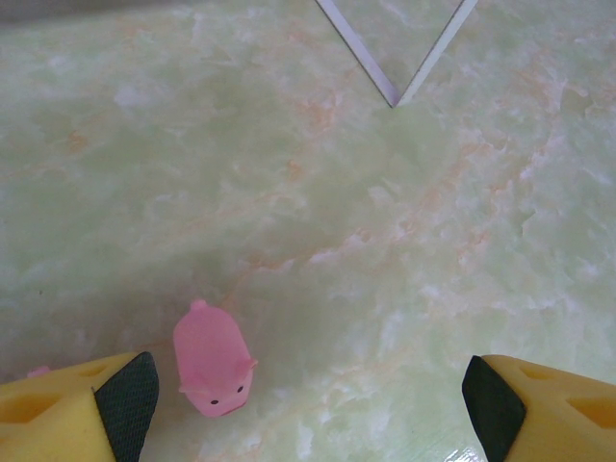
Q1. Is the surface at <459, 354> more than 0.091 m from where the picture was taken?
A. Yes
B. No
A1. A.

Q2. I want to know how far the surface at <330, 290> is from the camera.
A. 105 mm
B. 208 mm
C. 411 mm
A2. B.

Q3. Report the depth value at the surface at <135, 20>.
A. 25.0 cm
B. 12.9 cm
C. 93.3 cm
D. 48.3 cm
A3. A.

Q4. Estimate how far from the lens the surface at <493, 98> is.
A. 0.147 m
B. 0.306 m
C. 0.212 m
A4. B.

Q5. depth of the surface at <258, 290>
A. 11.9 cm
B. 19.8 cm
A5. B.

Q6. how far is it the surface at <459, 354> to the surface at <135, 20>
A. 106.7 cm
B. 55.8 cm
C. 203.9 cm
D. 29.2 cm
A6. D.

